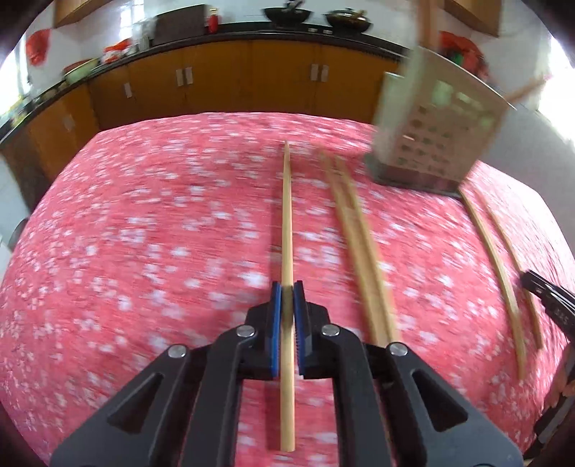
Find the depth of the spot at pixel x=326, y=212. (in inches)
Close to 7in.

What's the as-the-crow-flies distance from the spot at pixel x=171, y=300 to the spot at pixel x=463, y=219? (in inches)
They're about 11in apart.

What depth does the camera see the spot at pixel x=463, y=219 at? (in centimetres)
Depth: 19cm.

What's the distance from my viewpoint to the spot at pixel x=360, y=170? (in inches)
Estimated at 9in.

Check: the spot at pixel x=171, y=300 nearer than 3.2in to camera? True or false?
false

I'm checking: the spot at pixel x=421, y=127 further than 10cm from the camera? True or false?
true

